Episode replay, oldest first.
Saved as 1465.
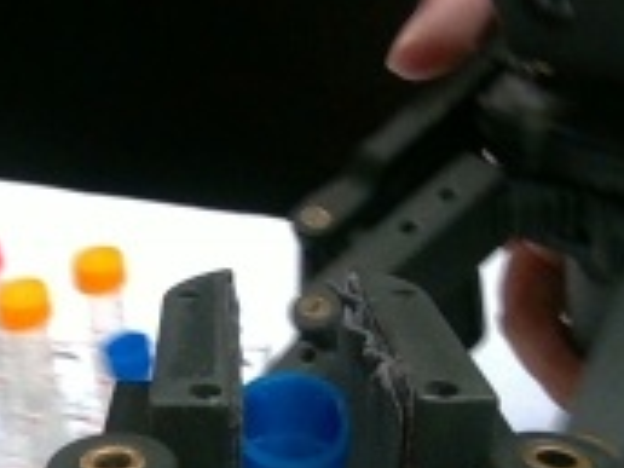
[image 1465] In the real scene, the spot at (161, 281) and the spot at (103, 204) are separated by 12.3cm, point to point.
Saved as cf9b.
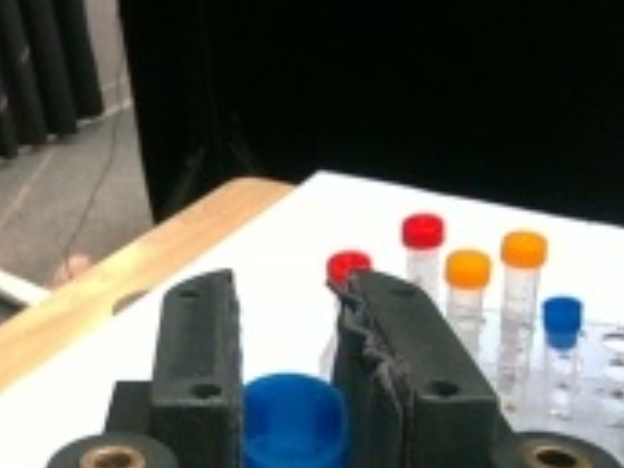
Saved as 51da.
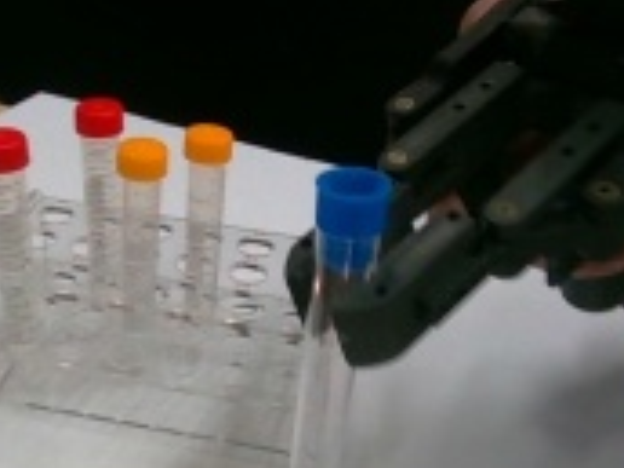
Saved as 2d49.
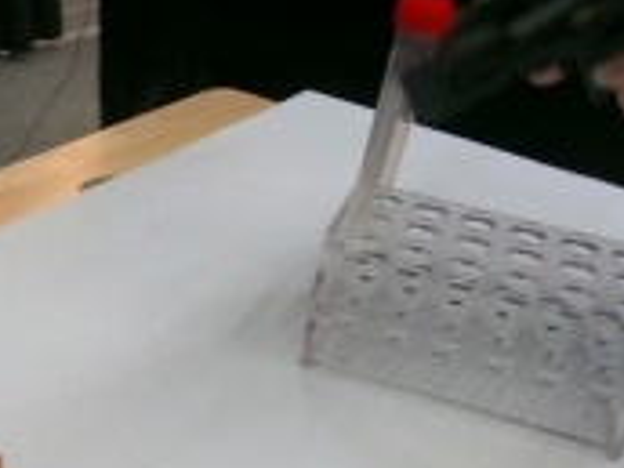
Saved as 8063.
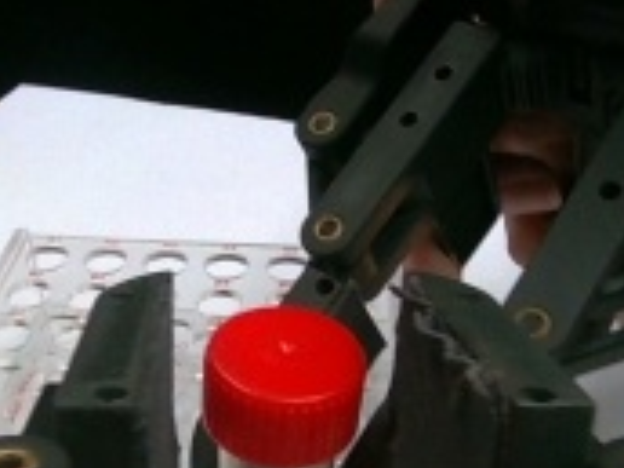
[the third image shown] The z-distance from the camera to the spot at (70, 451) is 32.4cm.
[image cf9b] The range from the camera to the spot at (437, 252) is 40.3cm.
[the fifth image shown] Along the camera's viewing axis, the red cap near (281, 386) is 9.8cm out.
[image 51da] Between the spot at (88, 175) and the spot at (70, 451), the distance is 12.2cm.
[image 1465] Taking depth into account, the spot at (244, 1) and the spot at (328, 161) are 25.3cm apart.
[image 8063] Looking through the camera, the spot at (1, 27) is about 137.5cm away.
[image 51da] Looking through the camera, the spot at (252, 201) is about 55.4cm away.
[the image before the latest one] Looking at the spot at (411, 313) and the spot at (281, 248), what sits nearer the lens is the spot at (411, 313).
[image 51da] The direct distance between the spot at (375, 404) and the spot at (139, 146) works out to 17.0cm.
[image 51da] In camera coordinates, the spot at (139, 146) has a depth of 31.8cm.
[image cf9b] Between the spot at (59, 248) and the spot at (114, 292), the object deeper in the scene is the spot at (59, 248).
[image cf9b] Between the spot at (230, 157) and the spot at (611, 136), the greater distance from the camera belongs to the spot at (230, 157).
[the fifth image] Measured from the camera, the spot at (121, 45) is 128.7cm away.
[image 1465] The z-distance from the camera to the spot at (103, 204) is 59.1cm.
